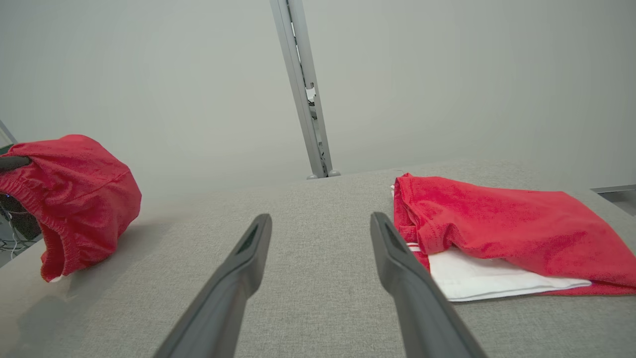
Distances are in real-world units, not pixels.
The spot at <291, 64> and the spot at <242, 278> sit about 667 millimetres from each other.
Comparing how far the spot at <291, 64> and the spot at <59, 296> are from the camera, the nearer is the spot at <59, 296>.
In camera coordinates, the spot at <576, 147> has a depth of 666 millimetres.
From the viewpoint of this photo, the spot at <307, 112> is 691 millimetres away.
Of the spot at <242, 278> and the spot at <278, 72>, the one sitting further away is the spot at <278, 72>.
